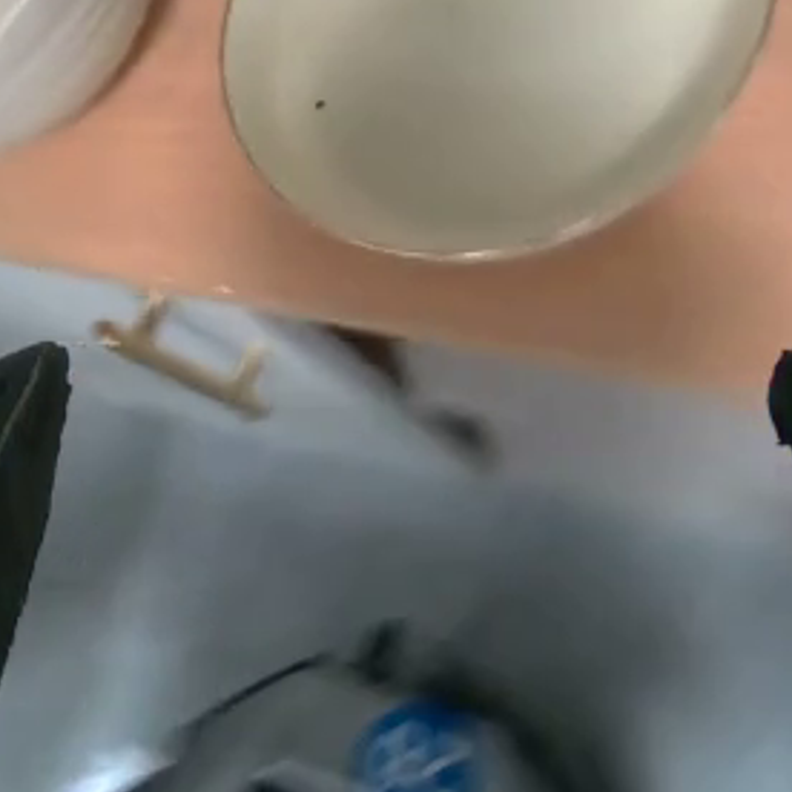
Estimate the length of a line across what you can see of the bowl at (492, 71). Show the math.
Real size ≈ 13.9 cm
Endpoints: (225, 71), (747, 71)
Size in pixels = 747 − 225 = 522 px
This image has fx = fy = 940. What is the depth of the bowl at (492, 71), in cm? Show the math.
Distance from the camera = focal length × real size ÷ size in pixels = 940 × 13.9 ÷ 522 = 25.0 cm
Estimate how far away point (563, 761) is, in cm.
92.7
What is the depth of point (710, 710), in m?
0.883
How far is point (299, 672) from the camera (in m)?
0.864
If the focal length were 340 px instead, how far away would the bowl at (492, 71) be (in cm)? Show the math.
Distance from the camera = focal length × real size ÷ size in pixels = 340 × 13.9 ÷ 522 = 9.1 cm
